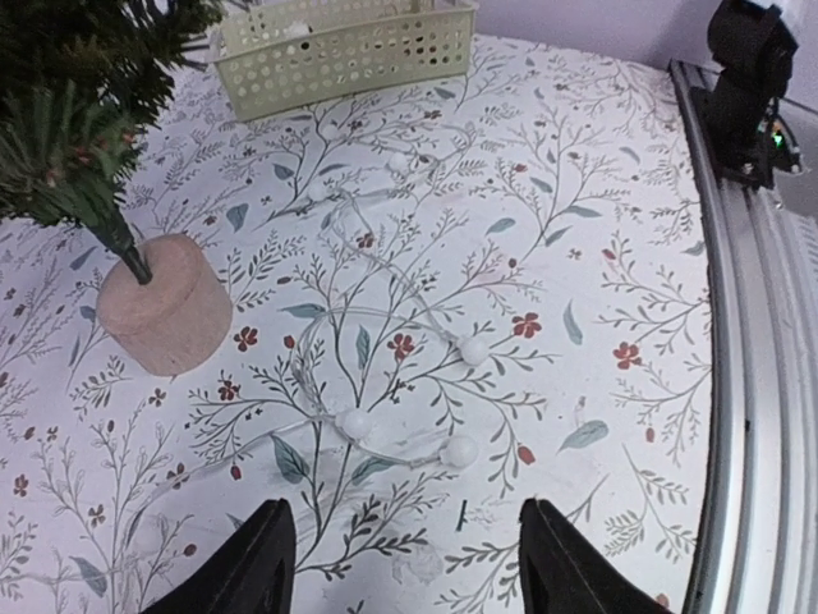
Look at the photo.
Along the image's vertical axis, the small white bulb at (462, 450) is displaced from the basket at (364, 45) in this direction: down.
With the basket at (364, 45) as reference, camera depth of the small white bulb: closer.
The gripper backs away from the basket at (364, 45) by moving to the right.
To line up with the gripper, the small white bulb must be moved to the left in this image.
